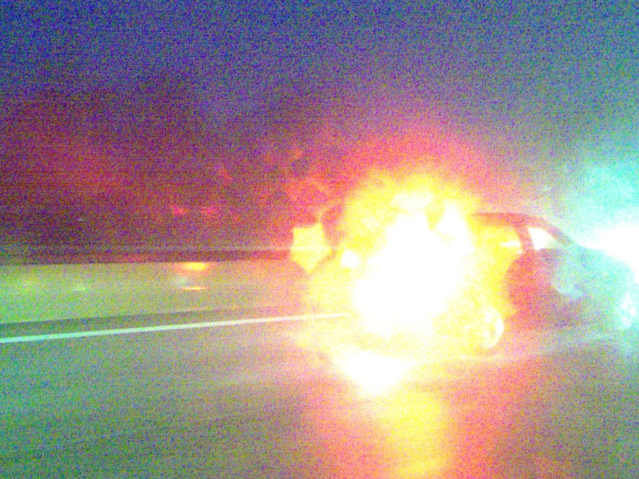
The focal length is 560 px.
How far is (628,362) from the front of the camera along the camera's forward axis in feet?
21.3

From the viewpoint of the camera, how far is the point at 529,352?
6.95 meters

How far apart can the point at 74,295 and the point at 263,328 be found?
14.2ft

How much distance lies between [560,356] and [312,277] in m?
3.26

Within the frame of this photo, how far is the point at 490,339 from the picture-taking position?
7197 mm

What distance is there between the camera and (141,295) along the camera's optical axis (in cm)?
872

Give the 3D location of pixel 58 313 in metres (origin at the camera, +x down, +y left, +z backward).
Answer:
(1.05, 3.84, -7.90)

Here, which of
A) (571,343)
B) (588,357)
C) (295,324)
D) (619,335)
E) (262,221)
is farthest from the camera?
(619,335)

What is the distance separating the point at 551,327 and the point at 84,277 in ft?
21.6

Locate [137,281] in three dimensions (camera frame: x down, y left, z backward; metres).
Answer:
(0.65, 2.93, -8.74)

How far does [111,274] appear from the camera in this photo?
8.50 m

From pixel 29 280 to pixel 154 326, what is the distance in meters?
1.97

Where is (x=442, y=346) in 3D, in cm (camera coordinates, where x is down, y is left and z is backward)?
(119, -139, -668)

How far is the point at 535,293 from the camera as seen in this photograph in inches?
290

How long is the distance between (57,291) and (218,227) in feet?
11.3

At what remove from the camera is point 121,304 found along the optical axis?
333 inches

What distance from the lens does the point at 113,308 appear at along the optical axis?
8.38 meters

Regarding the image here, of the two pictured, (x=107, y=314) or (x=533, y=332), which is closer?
(x=533, y=332)

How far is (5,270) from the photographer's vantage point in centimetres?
762

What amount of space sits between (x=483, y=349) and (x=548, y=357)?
695mm

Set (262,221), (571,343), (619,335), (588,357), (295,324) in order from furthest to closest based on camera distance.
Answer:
(619,335), (571,343), (588,357), (262,221), (295,324)

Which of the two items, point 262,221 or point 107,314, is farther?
point 107,314

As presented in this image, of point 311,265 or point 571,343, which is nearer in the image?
point 311,265
